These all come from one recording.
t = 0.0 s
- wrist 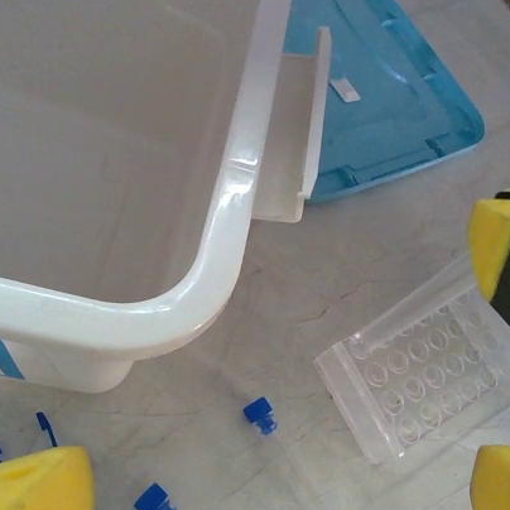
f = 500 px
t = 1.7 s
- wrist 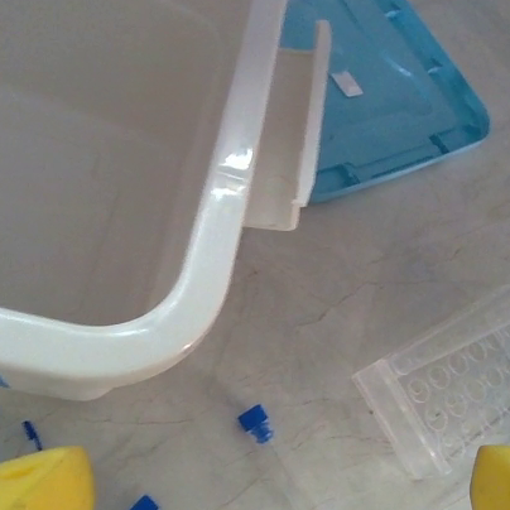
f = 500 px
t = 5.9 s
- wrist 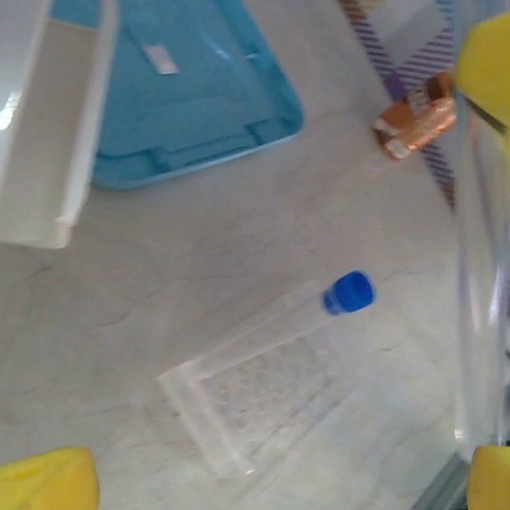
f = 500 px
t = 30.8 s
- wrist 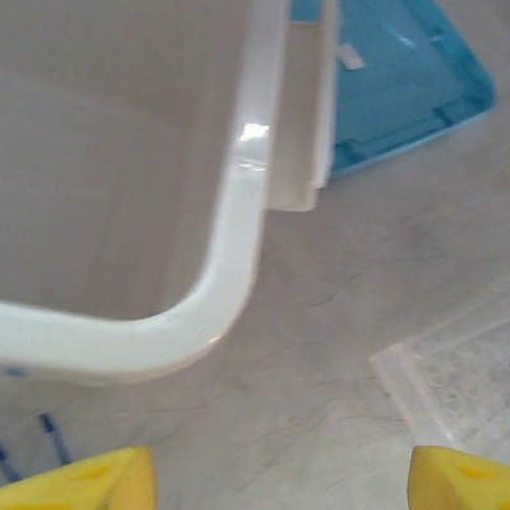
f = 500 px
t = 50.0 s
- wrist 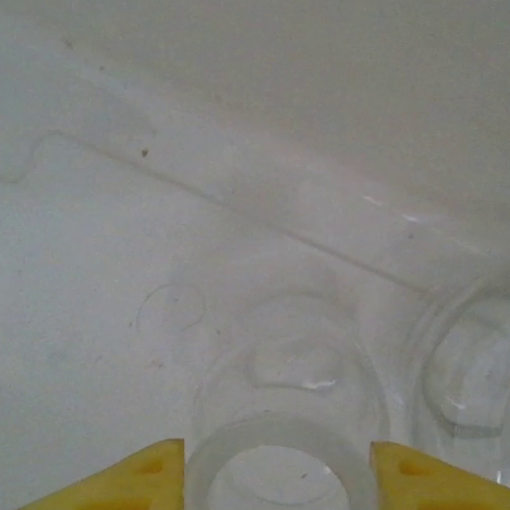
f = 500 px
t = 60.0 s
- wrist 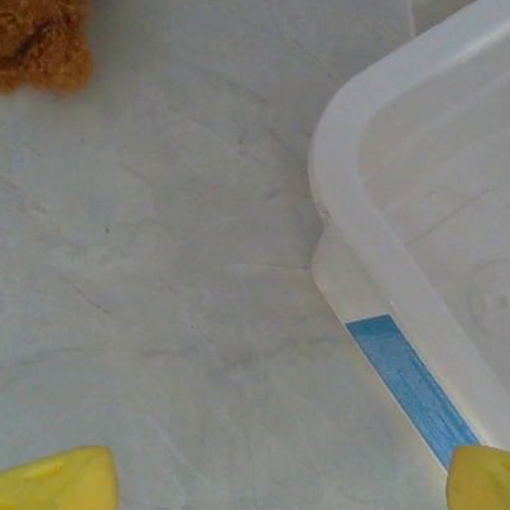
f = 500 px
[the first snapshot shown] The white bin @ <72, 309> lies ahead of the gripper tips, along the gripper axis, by 39mm.
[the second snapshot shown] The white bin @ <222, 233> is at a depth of 138mm.
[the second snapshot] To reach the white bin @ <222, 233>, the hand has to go left.
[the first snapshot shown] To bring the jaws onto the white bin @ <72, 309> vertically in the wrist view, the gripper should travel 13mm up.
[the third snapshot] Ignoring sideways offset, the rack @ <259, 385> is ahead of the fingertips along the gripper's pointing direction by 218mm.
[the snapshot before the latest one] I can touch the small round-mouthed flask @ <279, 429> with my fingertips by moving 1mm left, 21mm up and 11mm back.
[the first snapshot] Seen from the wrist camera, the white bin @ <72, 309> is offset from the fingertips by 51mm left.
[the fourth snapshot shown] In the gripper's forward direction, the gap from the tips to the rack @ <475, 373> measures 217mm.
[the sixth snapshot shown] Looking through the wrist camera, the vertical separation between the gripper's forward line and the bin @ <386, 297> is 8mm up.
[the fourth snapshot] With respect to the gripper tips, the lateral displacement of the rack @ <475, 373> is 138mm right.
